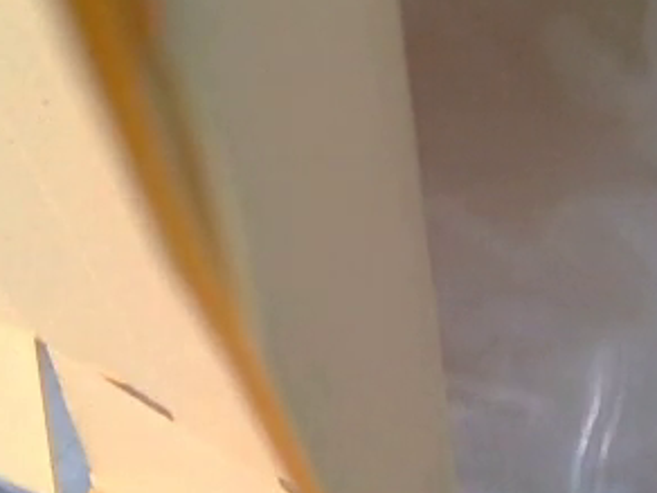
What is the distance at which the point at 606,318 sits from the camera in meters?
0.13

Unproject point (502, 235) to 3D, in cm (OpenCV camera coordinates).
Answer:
(2.5, -0.2, 12.6)

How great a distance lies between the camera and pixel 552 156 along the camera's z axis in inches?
4.28

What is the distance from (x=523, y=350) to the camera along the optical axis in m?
0.15

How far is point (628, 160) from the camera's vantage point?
10.5 cm

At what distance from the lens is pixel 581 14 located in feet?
0.30

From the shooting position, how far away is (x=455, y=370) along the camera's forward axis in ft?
0.53

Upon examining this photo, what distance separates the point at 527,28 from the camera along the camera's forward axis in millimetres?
95

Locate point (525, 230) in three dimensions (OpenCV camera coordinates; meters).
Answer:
(0.028, -0.002, 0.123)

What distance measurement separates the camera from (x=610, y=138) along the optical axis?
10.3 cm

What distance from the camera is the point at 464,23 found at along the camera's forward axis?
0.10 metres
